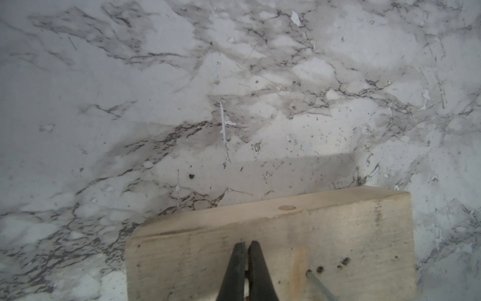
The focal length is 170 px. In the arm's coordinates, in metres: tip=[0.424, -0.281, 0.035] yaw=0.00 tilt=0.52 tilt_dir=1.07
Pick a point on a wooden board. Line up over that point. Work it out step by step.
Wooden board: pixel (354, 223)
Spot straight below the gripper: (233, 228)
Offset right in the picture ≈ 0.066 m
Offset up in the picture ≈ 0.012 m
Picture right, in the arm's axes = (cos(yaw), sin(yaw)) = (cos(0.00), sin(0.00)) = (1.000, 0.000)
Picture up, in the arm's axes = (-sin(yaw), cos(yaw)) = (0.000, 1.000)
Move = offset right × picture right + offset up × picture up = 0.066 × (1.000, 0.000) + 0.012 × (0.000, 1.000) = (0.066, 0.012) m
New position = tip + move = (0.424, -0.281) + (0.066, 0.012) = (0.490, -0.269) m
Length of the move = √(0.066² + 0.012²) = 0.067 m
Already lined up (within 0.02 m)? 0.067 ≥ 0.02, so no
